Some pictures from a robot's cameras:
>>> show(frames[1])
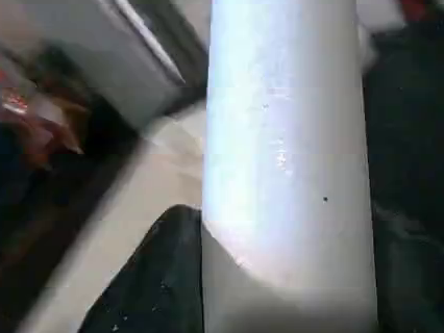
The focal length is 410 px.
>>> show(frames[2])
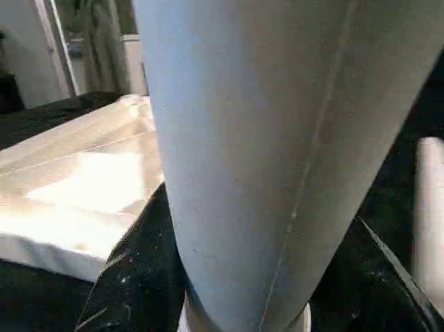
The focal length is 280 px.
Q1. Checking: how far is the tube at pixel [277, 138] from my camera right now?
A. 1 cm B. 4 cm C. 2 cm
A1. B.

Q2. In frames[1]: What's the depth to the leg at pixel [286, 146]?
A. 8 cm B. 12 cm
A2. A.

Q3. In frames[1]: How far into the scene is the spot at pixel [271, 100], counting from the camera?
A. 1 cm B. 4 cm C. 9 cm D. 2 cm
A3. C.

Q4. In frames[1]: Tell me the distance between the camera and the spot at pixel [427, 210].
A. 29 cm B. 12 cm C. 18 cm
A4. A.

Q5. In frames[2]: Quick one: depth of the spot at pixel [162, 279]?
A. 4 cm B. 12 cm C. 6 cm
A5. C.

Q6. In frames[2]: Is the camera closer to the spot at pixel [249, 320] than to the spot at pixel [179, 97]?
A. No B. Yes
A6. A.

